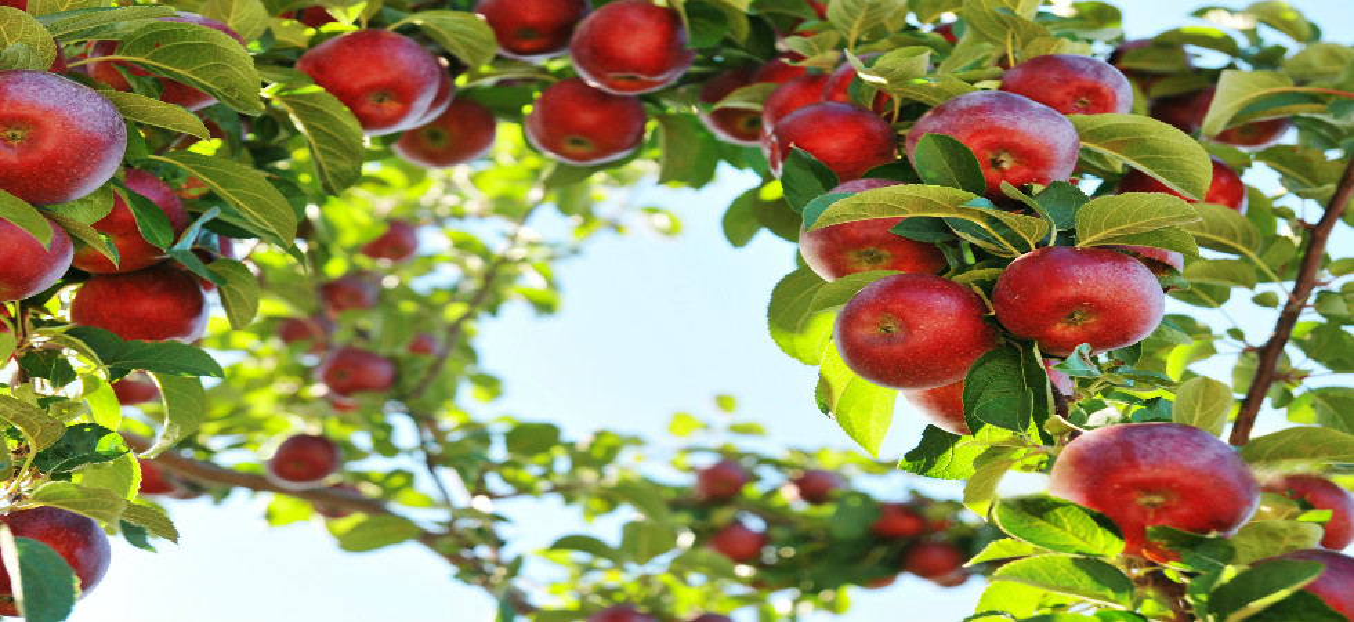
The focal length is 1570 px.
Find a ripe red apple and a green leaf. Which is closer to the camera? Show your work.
Ripe red apple: pixel (1157, 481), depth ≈ 55.3 cm
Green leaf: pixel (195, 61), depth ≈ 68.9 cm
Comparison: 55.3 < 68.9
Closer: ripe red apple
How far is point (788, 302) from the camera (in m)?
0.77
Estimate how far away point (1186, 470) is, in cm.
55.3
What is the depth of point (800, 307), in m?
0.77
